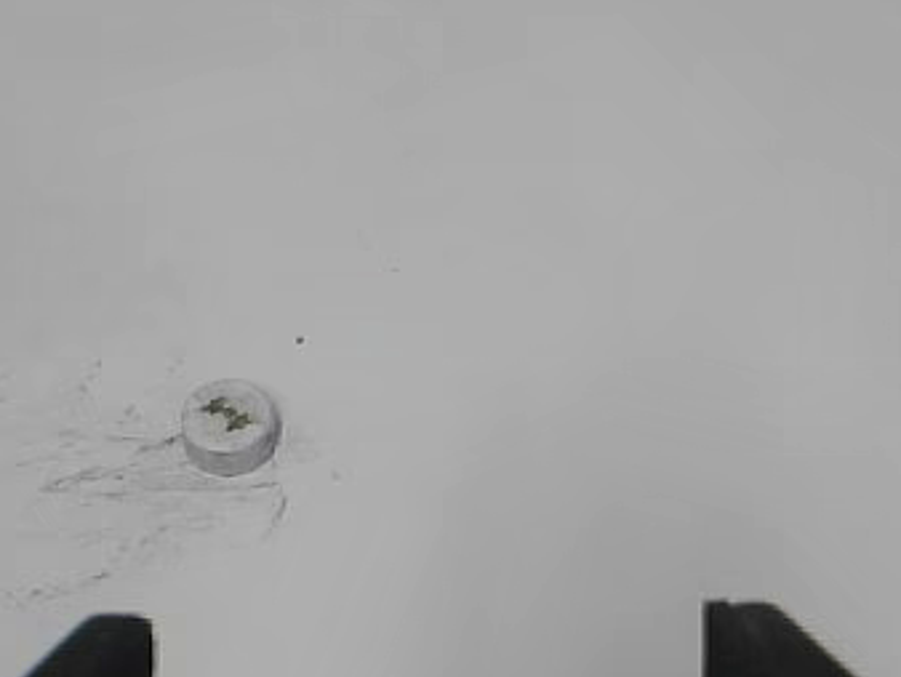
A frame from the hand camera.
### What is the depth value of the white-grey cap, in millimetres?
About 404 mm

### Tell me how wide the white-grey cap is. Report lengths in millimetres.
About 29 mm

